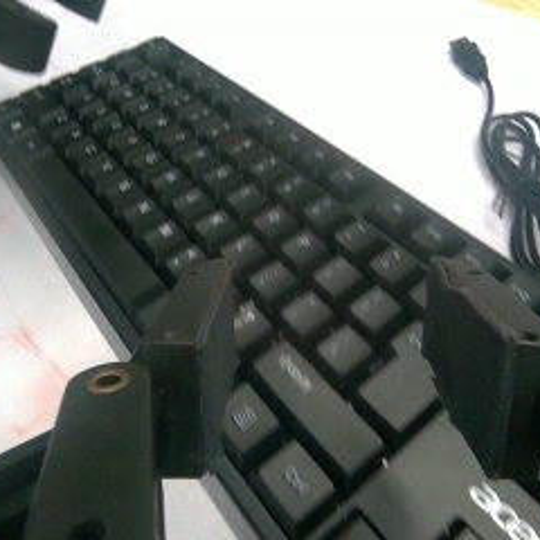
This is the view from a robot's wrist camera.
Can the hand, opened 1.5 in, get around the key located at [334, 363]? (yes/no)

Yes

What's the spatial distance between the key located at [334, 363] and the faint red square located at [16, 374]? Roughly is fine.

5 in

